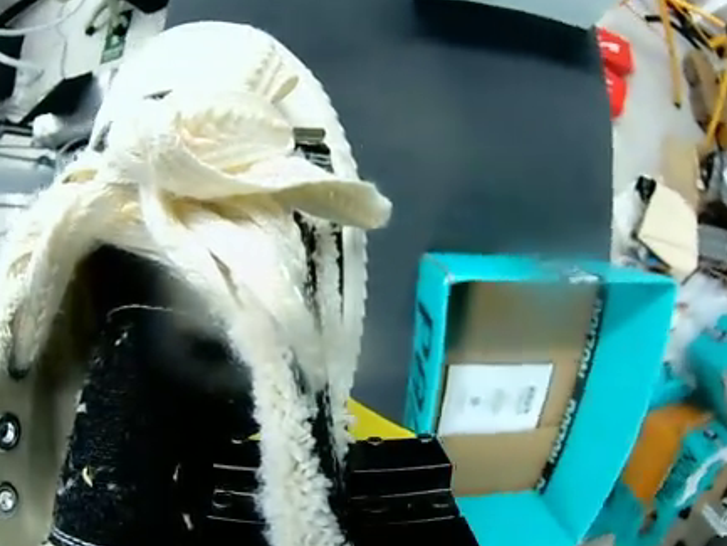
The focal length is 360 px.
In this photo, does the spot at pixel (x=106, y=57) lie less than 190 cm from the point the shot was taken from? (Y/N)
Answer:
Y.
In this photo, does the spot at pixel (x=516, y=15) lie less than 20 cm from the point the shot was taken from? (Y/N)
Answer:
N.
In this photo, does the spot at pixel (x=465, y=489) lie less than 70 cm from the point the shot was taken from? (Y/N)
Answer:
Y.
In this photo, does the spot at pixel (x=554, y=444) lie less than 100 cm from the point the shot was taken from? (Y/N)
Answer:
Y.
